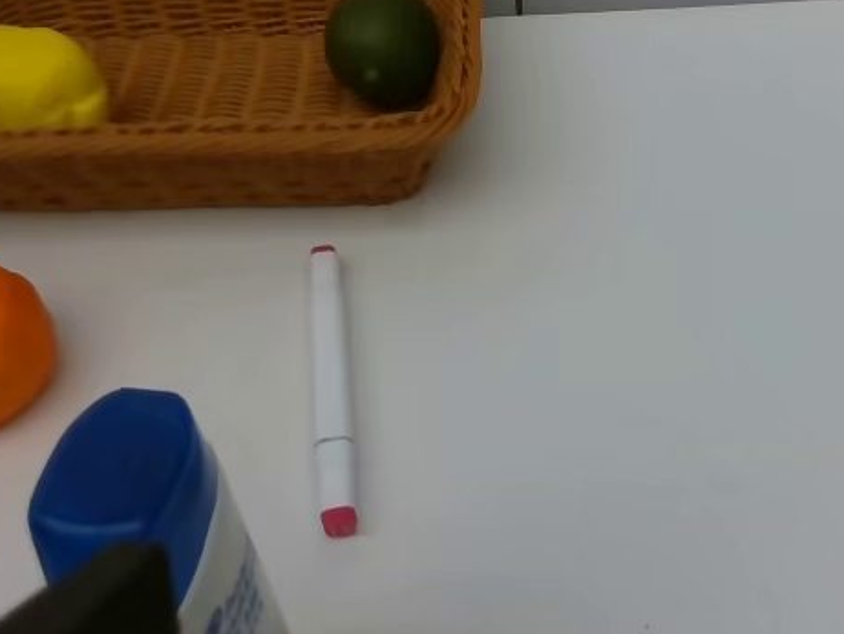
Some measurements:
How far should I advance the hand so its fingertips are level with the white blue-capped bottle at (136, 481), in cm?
Close to 11.9 cm.

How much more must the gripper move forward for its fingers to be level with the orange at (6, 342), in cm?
Around 30.1 cm forward.

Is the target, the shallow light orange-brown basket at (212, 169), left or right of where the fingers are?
Should be left.

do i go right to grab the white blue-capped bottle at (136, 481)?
nope

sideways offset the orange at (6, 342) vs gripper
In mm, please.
208 mm left to line up with the orange at (6, 342).

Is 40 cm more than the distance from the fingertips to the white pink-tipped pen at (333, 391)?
yep

